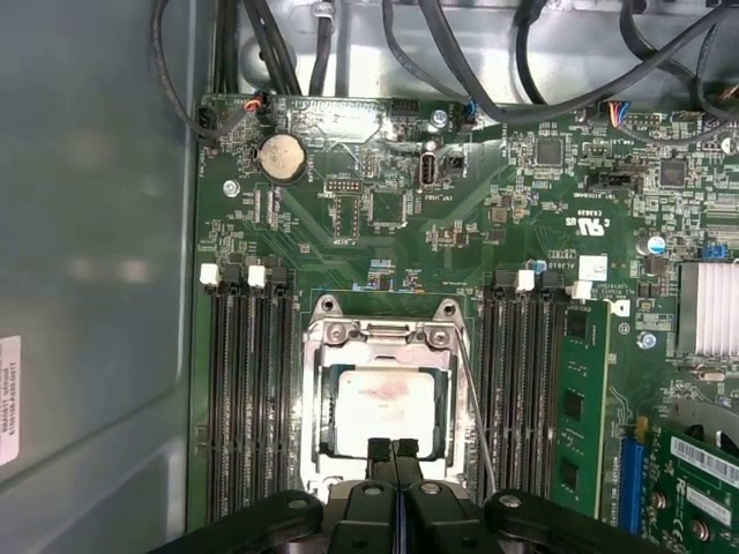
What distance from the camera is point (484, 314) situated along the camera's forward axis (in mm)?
209

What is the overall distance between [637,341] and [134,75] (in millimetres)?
236

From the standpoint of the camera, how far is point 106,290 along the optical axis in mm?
147

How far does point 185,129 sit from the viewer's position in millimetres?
203

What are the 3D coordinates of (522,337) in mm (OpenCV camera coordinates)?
(71, 25, 208)

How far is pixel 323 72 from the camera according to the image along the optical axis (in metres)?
0.224

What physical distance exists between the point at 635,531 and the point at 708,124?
0.623 feet

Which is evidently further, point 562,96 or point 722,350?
point 562,96

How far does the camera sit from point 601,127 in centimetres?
21.1

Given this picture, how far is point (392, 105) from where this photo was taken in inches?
8.25

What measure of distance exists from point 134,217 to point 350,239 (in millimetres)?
90

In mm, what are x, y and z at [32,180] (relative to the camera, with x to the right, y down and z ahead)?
(-83, -25, 113)

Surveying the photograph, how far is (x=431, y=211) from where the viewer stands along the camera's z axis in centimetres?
21.1

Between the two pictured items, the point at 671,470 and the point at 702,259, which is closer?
the point at 671,470

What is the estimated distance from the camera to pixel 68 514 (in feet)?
0.432

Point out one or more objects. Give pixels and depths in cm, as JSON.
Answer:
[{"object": "case wall", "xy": [92, 290], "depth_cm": 13.9}, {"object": "cpu cover", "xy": [381, 336], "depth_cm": 20.5}]

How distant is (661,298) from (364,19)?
0.641ft
